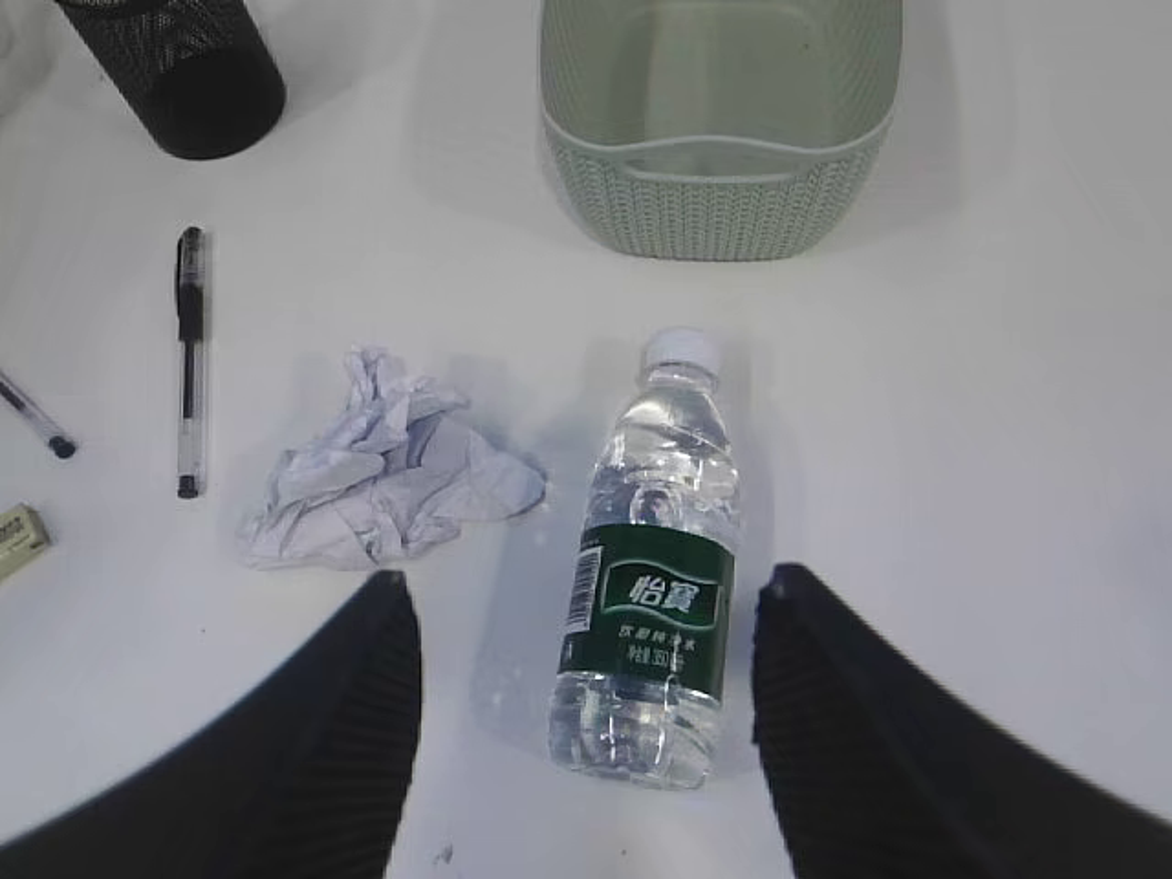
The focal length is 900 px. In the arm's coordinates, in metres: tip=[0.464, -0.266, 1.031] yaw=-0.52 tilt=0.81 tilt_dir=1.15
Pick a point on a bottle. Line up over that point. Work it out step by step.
Bottle: at (641, 672)
Where the gripper would land: (631, 693)
Gap right in the image ≈ 0.004 m
Gap up in the image ≈ 0.007 m
Image right, in the arm's axes = (cos(yaw), sin(yaw)) = (cos(-0.52), sin(-0.52)) = (0.868, -0.497)
Image up, in the arm's axes = (-sin(yaw), cos(yaw)) = (0.497, 0.868)
Move = gap right × image right + gap up × image up = 0.004 × (0.868, -0.497) + 0.007 × (0.497, 0.868) = (0.007, 0.004) m
New position = tip + move = (0.464, -0.266) + (0.007, 0.004) = (0.471, -0.262) m
Distance to move = √(0.007² + 0.004²) = 0.008 m
Lined up already (within 0.02 m)? 0.008 < 0.02, so yes
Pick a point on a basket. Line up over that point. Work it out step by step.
Basket: at (729, 108)
Where the gripper would land: (631, 693)
Gap right in the image ≈ 0.059 m
Gap up in the image ≈ 0.302 m
Image right, in the arm's axes = (cos(yaw), sin(yaw)) = (cos(-0.52), sin(-0.52)) = (0.868, -0.497)
Image up, in the arm's axes = (-sin(yaw), cos(yaw)) = (0.497, 0.868)
Move = gap right × image right + gap up × image up = 0.059 × (0.868, -0.497) + 0.302 × (0.497, 0.868) = (0.201, 0.233) m
New position = tip + move = (0.464, -0.266) + (0.201, 0.233) = (0.665, -0.033) m
Distance to move = √(0.201² + 0.233²) = 0.308 m
Lined up already (within 0.02 m)? 0.308 ≥ 0.02, so no
